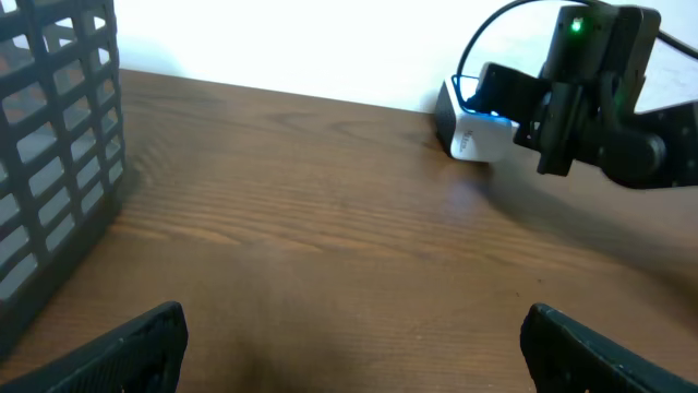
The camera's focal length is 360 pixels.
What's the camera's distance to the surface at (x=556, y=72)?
30.7 centimetres.
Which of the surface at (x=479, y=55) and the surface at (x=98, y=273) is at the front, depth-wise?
Looks like the surface at (x=98, y=273).
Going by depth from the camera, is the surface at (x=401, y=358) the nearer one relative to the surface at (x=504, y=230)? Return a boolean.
true
